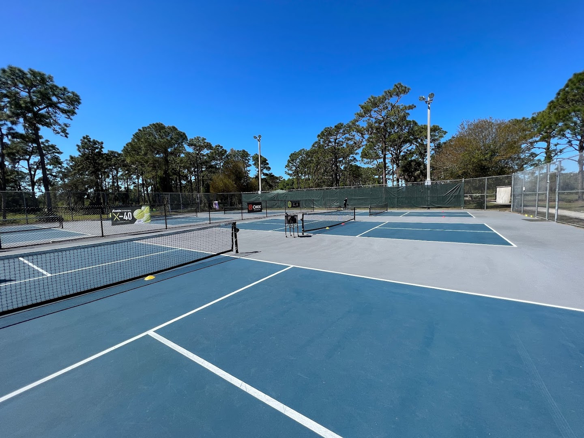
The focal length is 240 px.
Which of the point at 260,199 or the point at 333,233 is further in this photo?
the point at 260,199

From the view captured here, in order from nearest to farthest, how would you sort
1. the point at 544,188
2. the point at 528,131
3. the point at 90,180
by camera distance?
the point at 544,188
the point at 528,131
the point at 90,180

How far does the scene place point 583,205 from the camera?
41.4 feet

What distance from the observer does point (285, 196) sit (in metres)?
36.1

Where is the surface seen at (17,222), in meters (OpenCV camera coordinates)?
(-24.73, 0.31, 21.61)

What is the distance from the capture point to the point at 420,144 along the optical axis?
43.7m

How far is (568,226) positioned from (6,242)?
28362 millimetres

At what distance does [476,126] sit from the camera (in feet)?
105

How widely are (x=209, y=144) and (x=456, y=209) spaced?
154 ft

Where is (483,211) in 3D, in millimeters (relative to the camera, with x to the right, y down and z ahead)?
(18410, -683, 23078)

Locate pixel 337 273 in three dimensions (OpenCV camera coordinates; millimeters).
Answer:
(1083, 1316, 5742)

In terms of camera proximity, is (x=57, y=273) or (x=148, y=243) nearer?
(x=57, y=273)

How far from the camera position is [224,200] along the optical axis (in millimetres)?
37812

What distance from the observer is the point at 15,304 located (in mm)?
4566

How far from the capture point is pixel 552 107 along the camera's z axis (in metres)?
26.6

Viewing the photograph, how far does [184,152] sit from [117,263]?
46.0 meters

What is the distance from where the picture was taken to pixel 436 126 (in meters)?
44.8

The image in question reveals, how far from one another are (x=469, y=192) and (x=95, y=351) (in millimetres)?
32393

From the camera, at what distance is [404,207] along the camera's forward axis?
1142 inches

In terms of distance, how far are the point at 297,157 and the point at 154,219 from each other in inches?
2089

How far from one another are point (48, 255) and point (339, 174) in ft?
190

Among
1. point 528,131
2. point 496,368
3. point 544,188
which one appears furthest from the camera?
point 528,131
